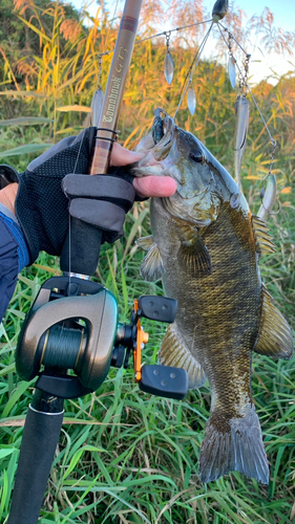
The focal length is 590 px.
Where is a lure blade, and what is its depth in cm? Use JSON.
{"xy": [240, 134], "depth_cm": 45.8}
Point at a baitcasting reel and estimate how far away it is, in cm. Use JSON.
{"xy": [91, 340], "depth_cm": 33.9}
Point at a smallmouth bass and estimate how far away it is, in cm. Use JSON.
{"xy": [211, 292], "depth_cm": 49.8}
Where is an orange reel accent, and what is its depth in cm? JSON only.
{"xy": [139, 345], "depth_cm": 35.8}
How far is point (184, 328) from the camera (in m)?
0.52
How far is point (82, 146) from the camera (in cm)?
42.8
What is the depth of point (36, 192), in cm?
44.1
